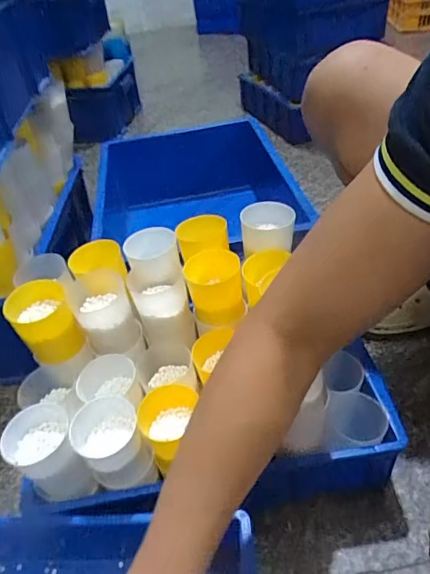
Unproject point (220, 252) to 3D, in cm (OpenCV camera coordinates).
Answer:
(0.6, -4.0, 51.4)

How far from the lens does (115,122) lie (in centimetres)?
139.1

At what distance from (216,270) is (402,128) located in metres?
0.321

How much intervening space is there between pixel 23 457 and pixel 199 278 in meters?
0.259

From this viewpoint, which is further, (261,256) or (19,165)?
(19,165)

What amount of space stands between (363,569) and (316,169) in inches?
34.46

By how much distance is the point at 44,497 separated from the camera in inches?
17.80

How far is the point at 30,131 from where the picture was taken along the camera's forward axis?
0.730m

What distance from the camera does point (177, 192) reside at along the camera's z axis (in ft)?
3.498

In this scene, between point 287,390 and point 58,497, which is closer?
point 287,390

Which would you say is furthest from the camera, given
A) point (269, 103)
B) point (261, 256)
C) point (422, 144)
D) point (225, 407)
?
point (269, 103)

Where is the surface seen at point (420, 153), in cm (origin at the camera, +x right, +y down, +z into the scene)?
(9.9, -6.4, 21.4)

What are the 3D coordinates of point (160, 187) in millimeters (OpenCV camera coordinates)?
(-128, -235, 1050)

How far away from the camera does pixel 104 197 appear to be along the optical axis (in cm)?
99.1

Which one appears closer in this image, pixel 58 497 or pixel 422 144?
pixel 422 144

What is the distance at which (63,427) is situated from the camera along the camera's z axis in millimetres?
453

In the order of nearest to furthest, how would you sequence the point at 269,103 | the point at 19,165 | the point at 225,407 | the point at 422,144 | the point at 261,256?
1. the point at 422,144
2. the point at 225,407
3. the point at 261,256
4. the point at 19,165
5. the point at 269,103

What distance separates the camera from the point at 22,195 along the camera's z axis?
67.6 centimetres

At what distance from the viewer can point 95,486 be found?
1.534 ft

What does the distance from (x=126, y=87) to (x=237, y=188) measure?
56.2 cm

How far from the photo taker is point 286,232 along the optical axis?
0.515 meters

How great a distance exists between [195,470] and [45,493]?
24.3cm

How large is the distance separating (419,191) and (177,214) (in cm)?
89.9
